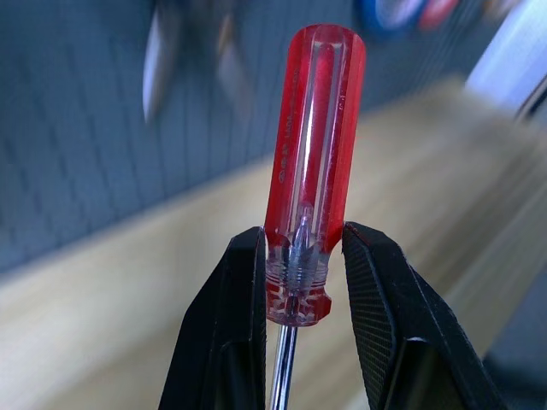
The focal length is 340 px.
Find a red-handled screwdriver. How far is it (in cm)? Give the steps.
Position in the image: (309, 163)
Opposite edges: (267, 212), (343, 222)
Apparent span = √((343 - 267)² + (222 - 212)²) = 77 px
Physical span ≈ 2.4 cm
Distance = focal length · physical span / apparent span = 340 · 2.4 / 77 = 10.6 cm
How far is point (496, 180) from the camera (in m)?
0.465
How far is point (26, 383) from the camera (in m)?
0.224
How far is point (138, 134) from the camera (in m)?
0.269
